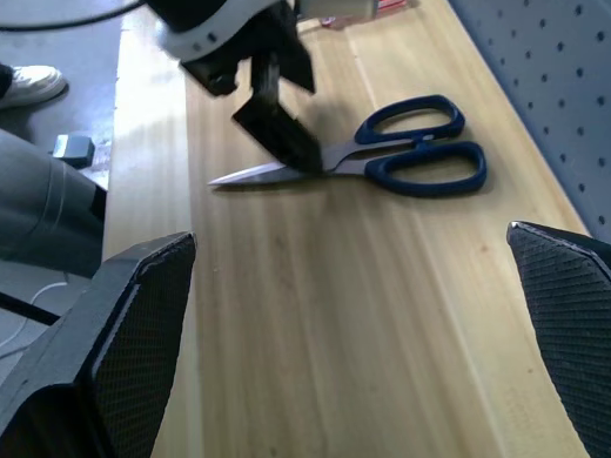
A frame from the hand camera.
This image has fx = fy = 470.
(1) Is the point at column 468, row 33 or is the scissors at column 411, row 163 the farther one from the camera?
a. the scissors at column 411, row 163 b. the point at column 468, row 33
Solution: b.
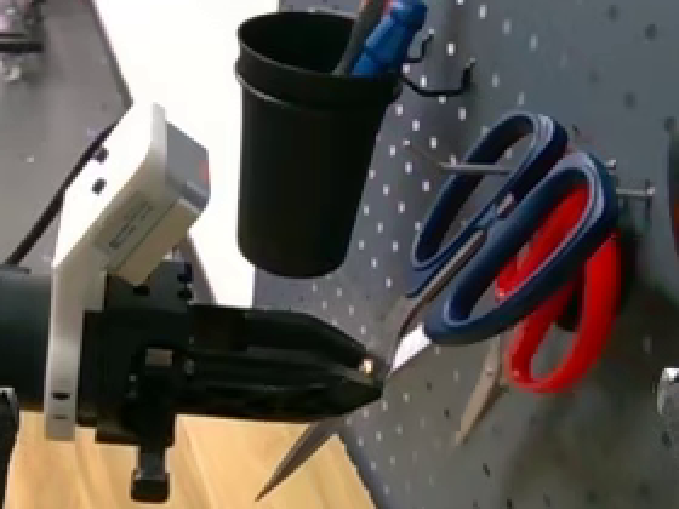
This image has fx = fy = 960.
(2) Is the point at column 575, row 122 or is the point at column 83, row 333 the farther one from the camera?
a. the point at column 83, row 333 b. the point at column 575, row 122
Solution: b.
